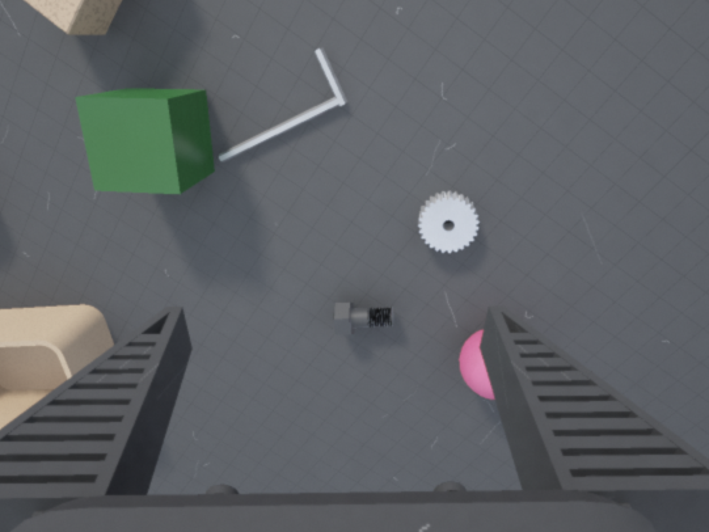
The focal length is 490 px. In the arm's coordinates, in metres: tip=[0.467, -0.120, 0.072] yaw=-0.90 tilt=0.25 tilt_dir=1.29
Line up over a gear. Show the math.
Gear: pixel (452, 229)
Where the gripper would land: (379, 177)
Offset right in the image ≈ 0.041 m
Offset up in the image ≈ -0.025 m
Image right, in the arm's axes = (cos(yaw), sin(yaw)) = (cos(-0.90), sin(-0.90)) = (0.622, -0.783)
Image up, in the arm's axes = (-sin(yaw), cos(yaw)) = (0.783, 0.622)
Move = offset right × image right + offset up × image up = 0.041 × (0.622, -0.783) + (-0.025) × (0.783, 0.622) = (0.006, -0.048) m
New position = tip + move = (0.467, -0.120) + (0.006, -0.048) = (0.473, -0.168) m
Length of the move = √(0.006² + (-0.048)²) = 0.048 m
Lined up to begin with (within 0.02 m)? 0.048 ≥ 0.02, so no
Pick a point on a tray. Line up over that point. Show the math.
Tray: pixel (16, 371)
Where the gripper would land: (379, 177)
Offset right in the image ≈ -0.256 m
Offset up in the image ≈ -0.153 m
Image right, in the arm's axes = (cos(yaw), sin(yaw)) = (cos(-0.90), sin(-0.90)) = (0.622, -0.783)
Image up, in the arm's axes = (-sin(yaw), cos(yaw)) = (0.783, 0.622)
Move = offset right × image right + offset up × image up = -0.256 × (0.622, -0.783) + (-0.153) × (0.783, 0.622) = (-0.279, 0.105) m
New position = tip + move = (0.467, -0.120) + (-0.279, 0.105) = (0.188, -0.015) m
Length of the move = √((-0.279)² + 0.105²) = 0.298 m
Lined up to begin with (within 0.02 m)? 0.298 ≥ 0.02, so no
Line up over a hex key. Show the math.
Hex key: pixel (299, 118)
Where the gripper would land: (379, 177)
Offset right in the image ≈ -0.042 m
Offset up in the image ≈ 0.031 m
Image right, in the arm's axes = (cos(yaw), sin(yaw)) = (cos(-0.90), sin(-0.90)) = (0.622, -0.783)
Image up, in the arm's axes = (-sin(yaw), cos(yaw)) = (0.783, 0.622)
Move = offset right × image right + offset up × image up = -0.042 × (0.622, -0.783) + 0.031 × (0.783, 0.622) = (-0.002, 0.052) m
New position = tip + move = (0.467, -0.120) + (-0.002, 0.052) = (0.465, -0.068) m
Length of the move = √((-0.002)² + 0.052²) = 0.052 m
Lined up to begin with (within 0.02 m)? 0.052 ≥ 0.02, so no
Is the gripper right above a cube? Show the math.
Cube: pixel (147, 139)
Where the gripper would land: (379, 177)
Offset right in the image ≈ -0.105 m
Offset up in the image ≈ 0.025 m
Image right, in the arm's axes = (cos(yaw), sin(yaw)) = (cos(-0.90), sin(-0.90)) = (0.622, -0.783)
Image up, in the arm's axes = (-sin(yaw), cos(yaw)) = (0.783, 0.622)
Move = offset right × image right + offset up × image up = -0.105 × (0.622, -0.783) + 0.025 × (0.783, 0.622) = (-0.046, 0.098) m
New position = tip + move = (0.467, -0.120) + (-0.046, 0.098) = (0.421, -0.022) m
Length of the move = √((-0.046)² + 0.098²) = 0.108 m
Lined up (within 0.02 m)? 0.108 ≥ 0.02, so no
